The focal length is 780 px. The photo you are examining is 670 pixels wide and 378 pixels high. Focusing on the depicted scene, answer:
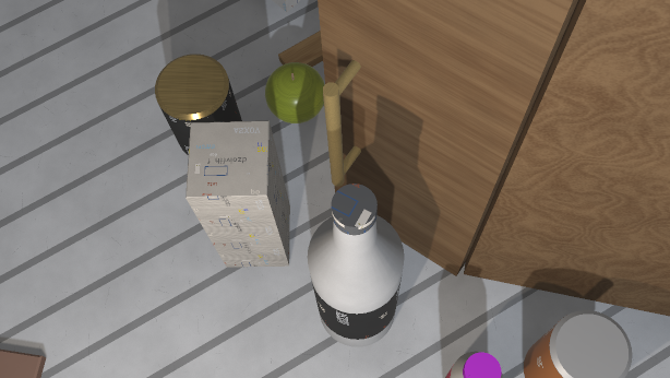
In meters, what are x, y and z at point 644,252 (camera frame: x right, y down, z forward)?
(0.247, 0.051, 0.636)

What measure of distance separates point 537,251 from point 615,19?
34.9cm

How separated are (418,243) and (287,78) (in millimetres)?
219

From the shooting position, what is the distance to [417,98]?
20.71 inches

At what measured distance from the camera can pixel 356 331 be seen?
0.704 m

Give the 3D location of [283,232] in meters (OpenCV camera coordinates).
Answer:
(-0.050, 0.041, 0.748)

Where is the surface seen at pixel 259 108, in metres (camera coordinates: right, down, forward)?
(-0.085, -0.090, 0.877)

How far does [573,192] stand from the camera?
55.9 cm

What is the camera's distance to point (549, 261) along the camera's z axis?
70.6 cm

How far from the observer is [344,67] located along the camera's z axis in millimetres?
553

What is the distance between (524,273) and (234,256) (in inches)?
11.06

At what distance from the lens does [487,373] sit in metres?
0.651

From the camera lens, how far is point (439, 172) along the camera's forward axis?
60.5 centimetres

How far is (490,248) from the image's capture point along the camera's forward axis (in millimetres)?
708

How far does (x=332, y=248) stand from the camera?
1.879 ft
